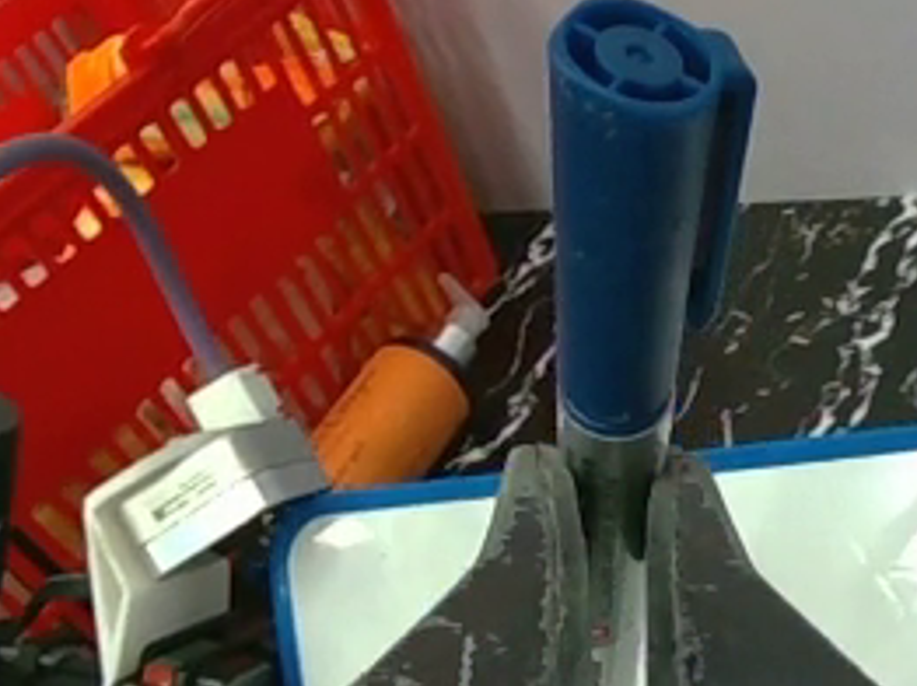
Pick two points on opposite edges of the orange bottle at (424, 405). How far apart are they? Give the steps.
Actual span ≈ 5.3 cm
Edge pixels: (369, 364), (456, 429)
Apparent span = sqrt((456 - 369)^2 + (429 - 364)^2) = 109 px
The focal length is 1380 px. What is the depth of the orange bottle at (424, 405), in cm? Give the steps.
Distance from the camera = focal length * actual span / apparent span = 1380 * 5.3 / 109 = 67.1 cm
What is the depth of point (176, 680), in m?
0.340
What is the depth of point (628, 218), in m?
0.107
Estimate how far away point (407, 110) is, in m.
0.715
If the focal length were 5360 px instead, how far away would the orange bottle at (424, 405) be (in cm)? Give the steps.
Distance from the camera = focal length * actual span / apparent span = 5360 * 5.3 / 109 = 260.6 cm
